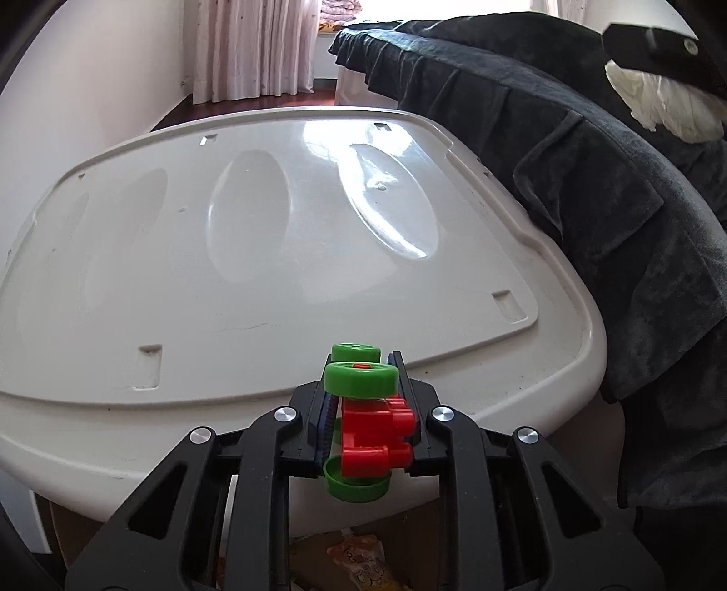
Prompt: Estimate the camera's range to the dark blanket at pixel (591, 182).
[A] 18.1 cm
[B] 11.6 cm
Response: [A]

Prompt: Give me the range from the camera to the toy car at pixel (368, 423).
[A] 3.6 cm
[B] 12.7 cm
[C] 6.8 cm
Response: [C]

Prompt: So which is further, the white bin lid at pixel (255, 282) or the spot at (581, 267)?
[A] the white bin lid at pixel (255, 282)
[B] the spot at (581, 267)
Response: [B]

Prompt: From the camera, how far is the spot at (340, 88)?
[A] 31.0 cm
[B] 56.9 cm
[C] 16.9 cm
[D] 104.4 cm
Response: [D]

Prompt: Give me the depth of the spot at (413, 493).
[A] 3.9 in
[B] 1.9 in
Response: [A]

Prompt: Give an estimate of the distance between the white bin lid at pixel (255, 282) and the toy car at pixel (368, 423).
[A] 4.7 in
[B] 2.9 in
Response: [A]

